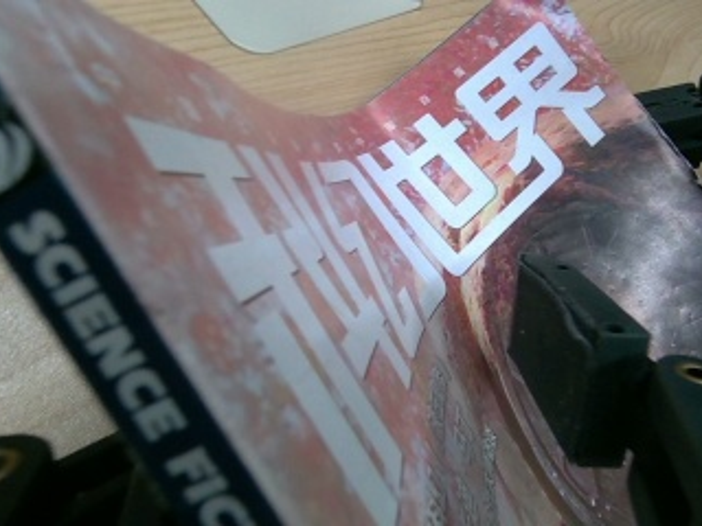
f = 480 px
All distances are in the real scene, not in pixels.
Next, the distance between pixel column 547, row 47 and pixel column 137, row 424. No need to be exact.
about 15 cm
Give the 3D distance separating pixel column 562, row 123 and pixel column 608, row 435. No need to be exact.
about 10 cm
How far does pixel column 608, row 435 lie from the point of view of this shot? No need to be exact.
about 7 cm
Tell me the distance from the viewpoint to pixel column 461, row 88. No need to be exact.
about 14 cm
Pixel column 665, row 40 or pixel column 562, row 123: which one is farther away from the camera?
pixel column 665, row 40
